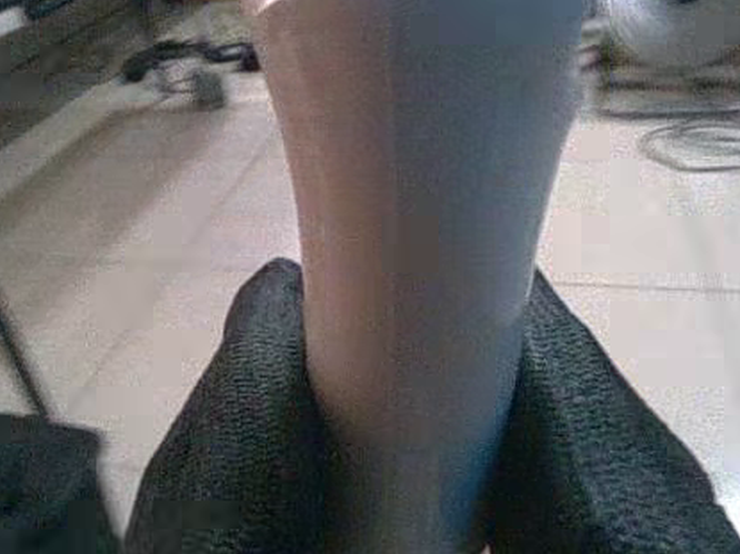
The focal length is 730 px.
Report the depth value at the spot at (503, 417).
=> About 6.8 centimeters
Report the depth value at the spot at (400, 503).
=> About 6.9 centimeters
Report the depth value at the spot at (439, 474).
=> About 6.7 centimeters
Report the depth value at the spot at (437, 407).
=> About 6.3 centimeters
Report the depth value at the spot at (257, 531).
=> About 5.5 centimeters
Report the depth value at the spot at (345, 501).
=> About 7.1 centimeters
